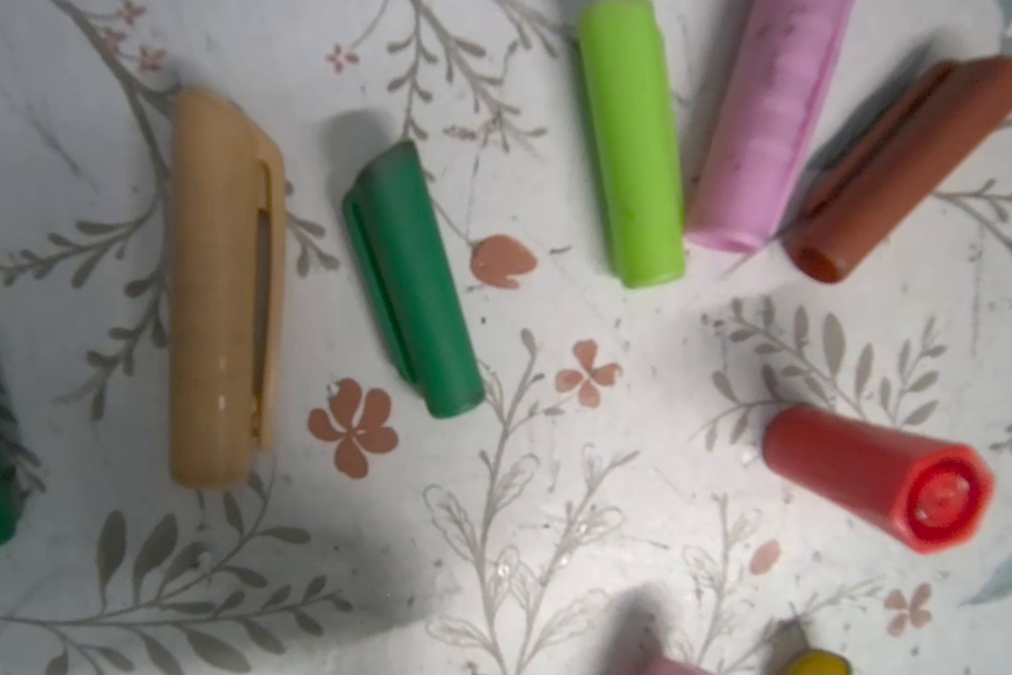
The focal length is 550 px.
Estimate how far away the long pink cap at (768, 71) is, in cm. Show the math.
Actual size ≈ 1.5 cm
Endpoints: (735, 62), (826, 89)
Size in the image = sqrt((826 - 735)^2 + (89 - 62)^2) = 95 px
Depth = focal length * actual size / size in the image = 550 * 1.5 / 95 = 8.7 cm
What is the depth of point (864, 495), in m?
0.089
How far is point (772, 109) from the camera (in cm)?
8.8
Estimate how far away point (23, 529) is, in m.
0.101
